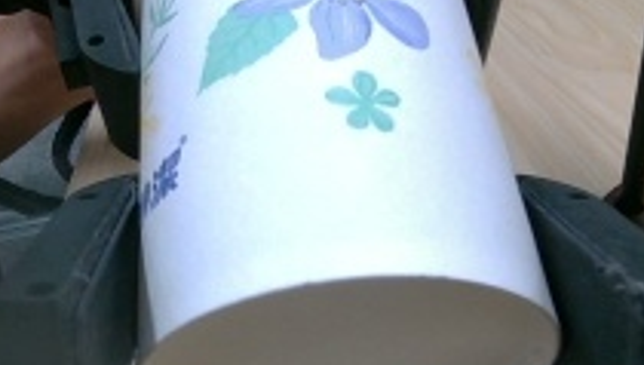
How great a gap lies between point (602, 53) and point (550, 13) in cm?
5.1

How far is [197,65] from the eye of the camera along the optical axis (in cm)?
7.6

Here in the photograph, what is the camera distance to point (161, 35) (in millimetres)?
85

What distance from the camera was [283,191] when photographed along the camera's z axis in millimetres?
64

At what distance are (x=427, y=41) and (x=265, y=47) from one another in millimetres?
19

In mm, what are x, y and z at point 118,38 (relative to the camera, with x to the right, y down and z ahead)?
(-36, -26, 117)

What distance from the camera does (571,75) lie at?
0.310 metres

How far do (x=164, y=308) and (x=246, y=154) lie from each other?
1.7 centimetres

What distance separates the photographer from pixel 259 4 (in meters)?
0.077

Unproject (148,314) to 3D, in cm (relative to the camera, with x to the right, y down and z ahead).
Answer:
(-1.8, 1.4, 6.8)

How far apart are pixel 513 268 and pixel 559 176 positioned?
0.648 ft

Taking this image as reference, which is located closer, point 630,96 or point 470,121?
point 470,121

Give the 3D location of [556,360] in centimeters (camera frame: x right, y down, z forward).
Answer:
(2.8, 2.1, 8.2)

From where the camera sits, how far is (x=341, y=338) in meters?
0.068

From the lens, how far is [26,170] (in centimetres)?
131.2

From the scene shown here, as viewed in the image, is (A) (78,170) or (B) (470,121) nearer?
(B) (470,121)

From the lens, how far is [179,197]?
0.069 meters

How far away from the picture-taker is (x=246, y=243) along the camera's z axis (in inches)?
2.45

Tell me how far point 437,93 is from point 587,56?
276mm

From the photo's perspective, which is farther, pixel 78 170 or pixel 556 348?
pixel 78 170

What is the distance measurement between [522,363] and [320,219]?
3.2cm
